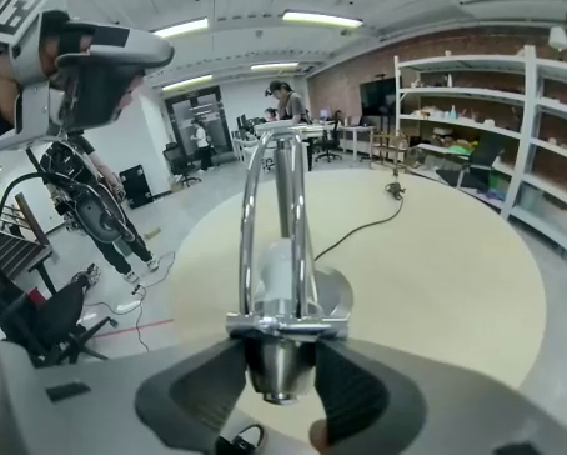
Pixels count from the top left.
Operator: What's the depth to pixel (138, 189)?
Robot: About 342.4 cm
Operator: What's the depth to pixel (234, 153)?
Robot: About 546.0 cm
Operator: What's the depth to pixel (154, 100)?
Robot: About 360.9 cm
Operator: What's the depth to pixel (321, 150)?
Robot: About 462.9 cm
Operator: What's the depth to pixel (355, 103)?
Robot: About 403.4 cm
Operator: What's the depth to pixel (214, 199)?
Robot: About 311.3 cm
